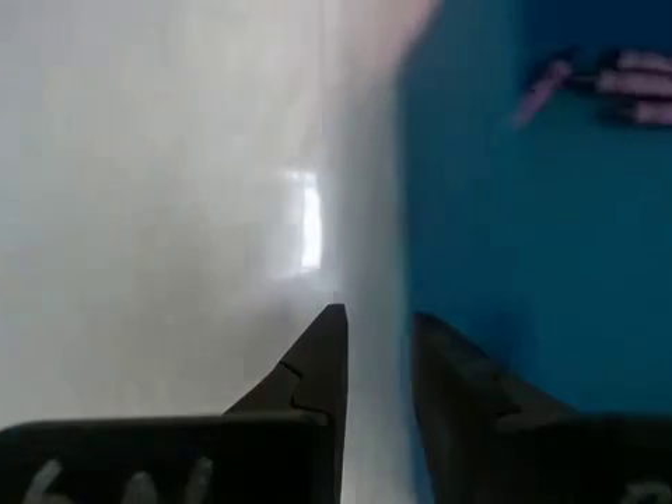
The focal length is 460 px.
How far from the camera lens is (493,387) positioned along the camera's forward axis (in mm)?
67

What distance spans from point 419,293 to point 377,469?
5.8cm

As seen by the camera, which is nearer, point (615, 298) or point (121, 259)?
point (121, 259)

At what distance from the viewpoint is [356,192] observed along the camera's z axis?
14.6cm

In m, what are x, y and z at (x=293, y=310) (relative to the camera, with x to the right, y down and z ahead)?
(-0.013, 0.018, 0.138)

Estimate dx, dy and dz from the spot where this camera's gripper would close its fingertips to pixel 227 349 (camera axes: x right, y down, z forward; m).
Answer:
(-0.042, 0.009, 0.022)

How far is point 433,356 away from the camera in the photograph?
0.084 metres

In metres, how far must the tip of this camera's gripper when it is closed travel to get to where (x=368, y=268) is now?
0.039

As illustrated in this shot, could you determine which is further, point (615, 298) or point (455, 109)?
point (615, 298)

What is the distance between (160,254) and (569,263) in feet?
0.464

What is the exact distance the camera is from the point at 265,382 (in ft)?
0.225

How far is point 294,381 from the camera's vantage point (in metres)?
0.069

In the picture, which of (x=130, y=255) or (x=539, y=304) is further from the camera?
(x=539, y=304)

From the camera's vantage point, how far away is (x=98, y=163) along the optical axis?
0.408 feet

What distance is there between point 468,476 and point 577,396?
0.119 metres

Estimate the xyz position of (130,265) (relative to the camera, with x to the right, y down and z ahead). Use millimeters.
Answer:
(-57, 4, 125)

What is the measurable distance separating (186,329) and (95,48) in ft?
0.271

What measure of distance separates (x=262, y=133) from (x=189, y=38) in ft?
0.113

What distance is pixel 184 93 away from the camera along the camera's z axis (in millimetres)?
132

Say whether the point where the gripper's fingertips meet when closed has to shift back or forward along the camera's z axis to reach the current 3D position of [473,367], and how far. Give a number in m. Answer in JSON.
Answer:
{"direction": "back", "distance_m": 0.035}

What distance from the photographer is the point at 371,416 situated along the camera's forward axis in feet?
0.470

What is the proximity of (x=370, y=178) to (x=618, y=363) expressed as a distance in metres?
0.120

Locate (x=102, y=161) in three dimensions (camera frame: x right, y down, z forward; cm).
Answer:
(-6.4, -2.5, 12.5)

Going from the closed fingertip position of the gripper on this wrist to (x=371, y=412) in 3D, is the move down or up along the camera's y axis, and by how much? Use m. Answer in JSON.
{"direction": "down", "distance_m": 0.032}

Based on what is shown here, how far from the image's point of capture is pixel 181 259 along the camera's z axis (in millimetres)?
129
